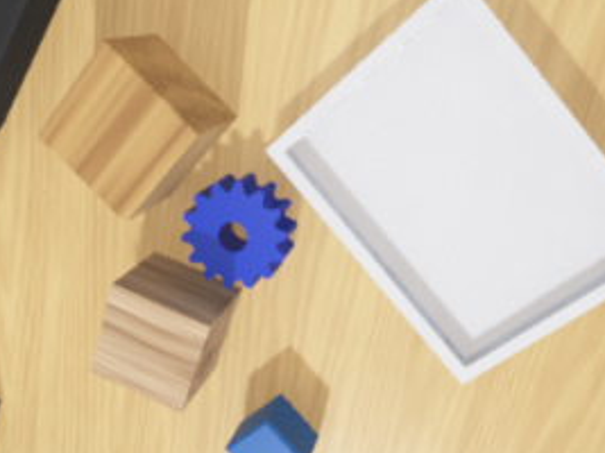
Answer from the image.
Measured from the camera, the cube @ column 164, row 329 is 10.2 inches away.
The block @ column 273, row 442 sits 10.9 inches from the camera.
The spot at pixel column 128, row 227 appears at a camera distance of 11.6 inches.
